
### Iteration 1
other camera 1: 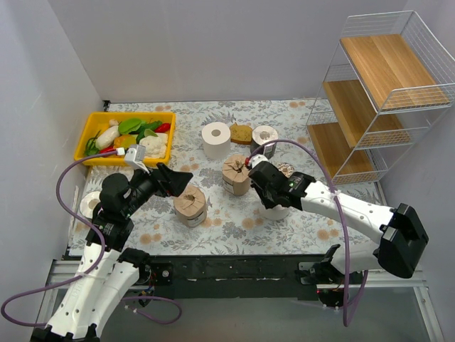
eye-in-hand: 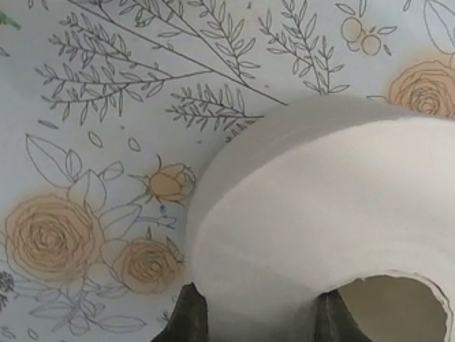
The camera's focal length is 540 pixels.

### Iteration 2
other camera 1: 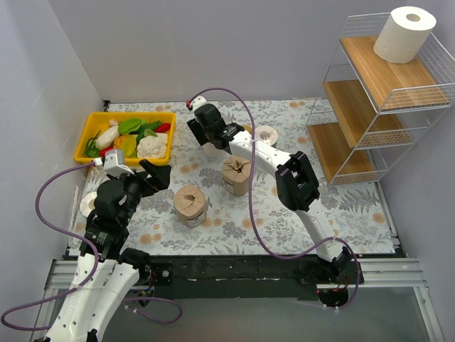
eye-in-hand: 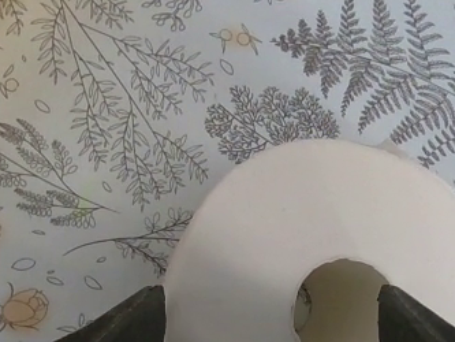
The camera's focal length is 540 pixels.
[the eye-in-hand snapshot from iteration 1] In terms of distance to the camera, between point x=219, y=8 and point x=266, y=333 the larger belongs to point x=219, y=8.
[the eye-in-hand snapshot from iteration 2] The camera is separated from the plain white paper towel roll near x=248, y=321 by 15.1 cm.
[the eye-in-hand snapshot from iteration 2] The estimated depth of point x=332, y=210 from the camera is 16.0 cm.
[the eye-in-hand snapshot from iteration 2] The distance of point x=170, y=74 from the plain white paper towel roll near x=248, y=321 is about 15.3 cm.
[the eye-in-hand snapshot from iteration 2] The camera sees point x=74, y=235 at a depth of 24.9 cm.
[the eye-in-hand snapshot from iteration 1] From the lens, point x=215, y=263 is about 12.9 cm away.
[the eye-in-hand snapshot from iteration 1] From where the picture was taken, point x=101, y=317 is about 24.2 cm away.
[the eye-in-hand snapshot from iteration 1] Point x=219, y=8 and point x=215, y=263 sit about 12.4 cm from each other.
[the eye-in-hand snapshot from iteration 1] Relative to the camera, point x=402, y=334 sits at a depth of 14.0 cm.
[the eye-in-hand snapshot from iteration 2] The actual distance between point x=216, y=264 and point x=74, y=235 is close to 11.6 cm.
